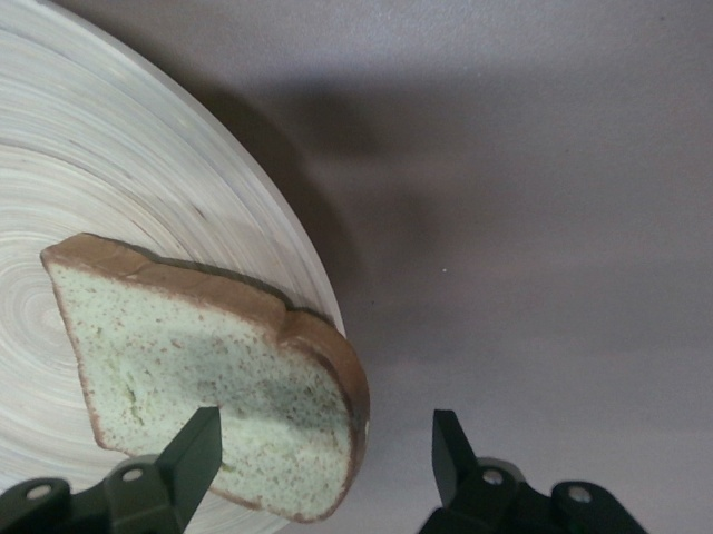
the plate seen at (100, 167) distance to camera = 16.8 centimetres
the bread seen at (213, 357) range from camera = 17.0 centimetres
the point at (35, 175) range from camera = 17.9 centimetres
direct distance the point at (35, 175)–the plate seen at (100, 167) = 3.7 centimetres
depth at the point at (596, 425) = 23.0 centimetres
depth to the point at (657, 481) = 24.5 centimetres
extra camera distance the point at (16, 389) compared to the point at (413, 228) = 4.5 centimetres
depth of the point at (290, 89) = 16.7 centimetres
